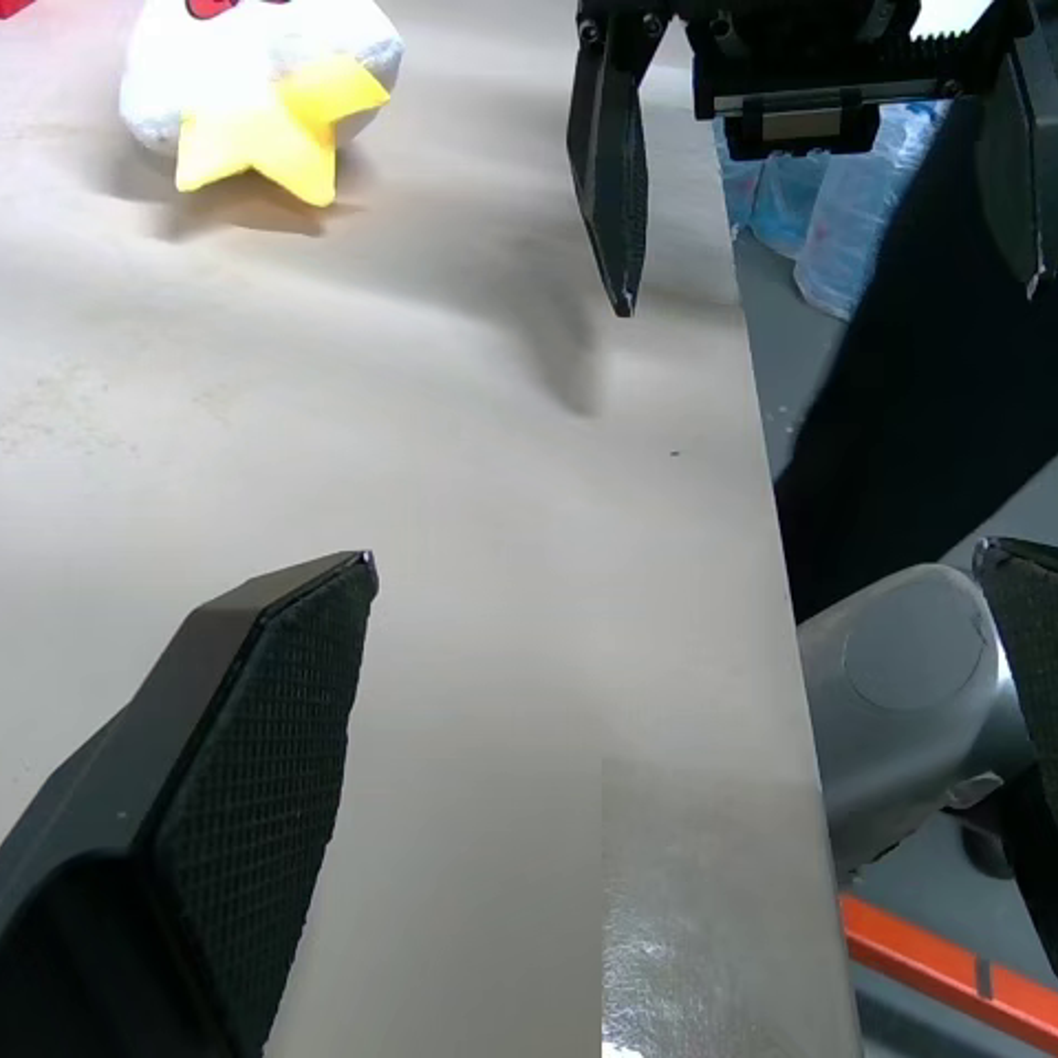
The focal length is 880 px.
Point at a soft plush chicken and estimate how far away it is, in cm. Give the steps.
Pixel: (236, 87)
Endpoints: (122, 102), (384, 102)
Apparent size = 384 − 122 = 262 px
Actual size ≈ 6.4 cm
Depth = focal length × actual size / apparent size = 880 × 6.4 / 262 = 21.5 cm
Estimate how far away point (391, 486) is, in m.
0.15
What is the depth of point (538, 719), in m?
0.12
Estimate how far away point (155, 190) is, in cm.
22.0
